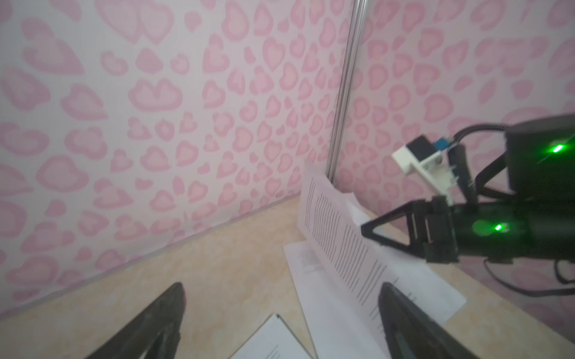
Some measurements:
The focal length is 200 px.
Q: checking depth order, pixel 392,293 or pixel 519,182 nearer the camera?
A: Pixel 392,293.
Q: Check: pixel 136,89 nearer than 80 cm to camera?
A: Yes.
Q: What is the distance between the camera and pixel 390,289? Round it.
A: ~9 cm.
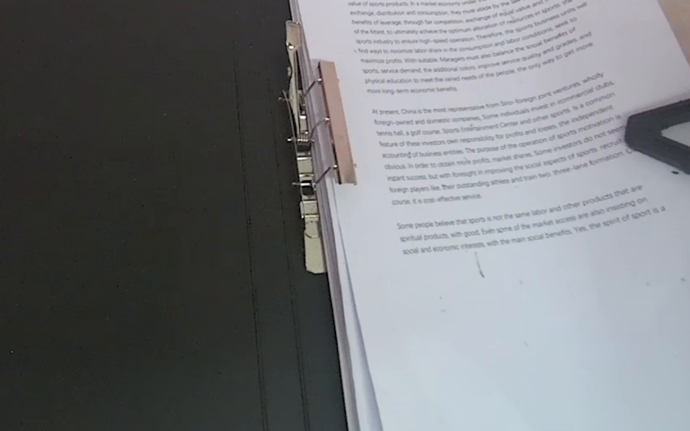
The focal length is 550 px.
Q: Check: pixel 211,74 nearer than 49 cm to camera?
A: Yes.
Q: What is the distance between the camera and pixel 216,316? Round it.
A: ~27 cm.
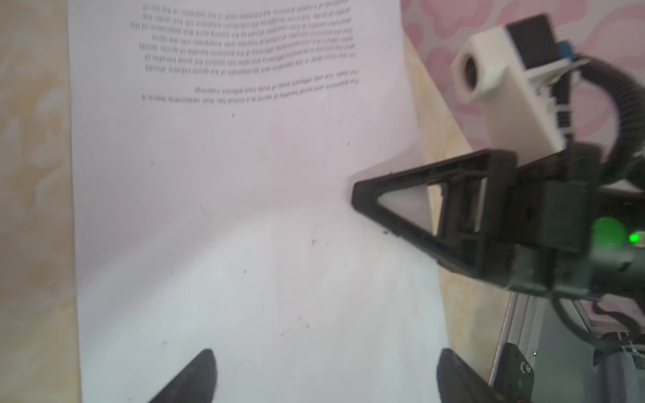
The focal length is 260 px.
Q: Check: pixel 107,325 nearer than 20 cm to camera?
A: Yes.
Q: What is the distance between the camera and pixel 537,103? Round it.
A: ~14 cm.
